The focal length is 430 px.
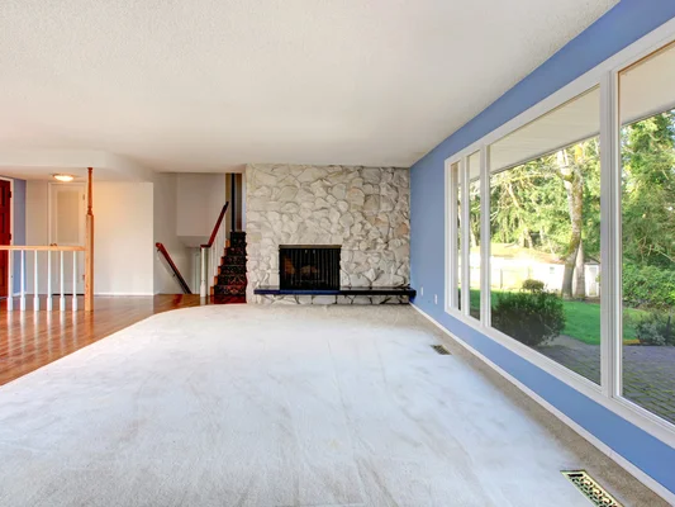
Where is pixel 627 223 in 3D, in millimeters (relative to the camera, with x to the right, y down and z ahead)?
(1546, -159, 2276)

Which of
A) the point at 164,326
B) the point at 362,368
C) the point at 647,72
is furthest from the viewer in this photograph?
the point at 164,326

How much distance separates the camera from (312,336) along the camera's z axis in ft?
15.9

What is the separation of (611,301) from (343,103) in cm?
273

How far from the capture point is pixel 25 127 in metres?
4.84

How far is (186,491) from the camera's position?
72.1 inches

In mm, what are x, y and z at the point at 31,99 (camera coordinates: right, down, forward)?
(-2776, -1394, 3859)

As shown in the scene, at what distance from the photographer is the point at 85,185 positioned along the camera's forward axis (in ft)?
26.4

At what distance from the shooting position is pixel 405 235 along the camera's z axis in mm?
7545

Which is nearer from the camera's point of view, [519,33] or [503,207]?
[519,33]

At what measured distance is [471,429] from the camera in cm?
247

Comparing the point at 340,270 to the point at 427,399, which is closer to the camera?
the point at 427,399

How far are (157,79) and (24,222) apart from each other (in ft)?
21.4

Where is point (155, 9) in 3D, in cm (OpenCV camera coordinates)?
(-100, -134, 234)

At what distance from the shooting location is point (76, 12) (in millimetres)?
2373

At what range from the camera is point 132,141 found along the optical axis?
554 cm

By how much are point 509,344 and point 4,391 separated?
3789 millimetres

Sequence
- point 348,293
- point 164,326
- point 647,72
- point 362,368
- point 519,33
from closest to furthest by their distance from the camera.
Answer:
point 647,72, point 519,33, point 362,368, point 164,326, point 348,293

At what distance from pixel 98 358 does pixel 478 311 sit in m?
3.65

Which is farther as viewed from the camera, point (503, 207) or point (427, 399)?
point (503, 207)

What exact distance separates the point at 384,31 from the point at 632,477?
8.84 ft

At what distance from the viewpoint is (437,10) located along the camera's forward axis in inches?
92.6

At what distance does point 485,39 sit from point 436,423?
2.39 m
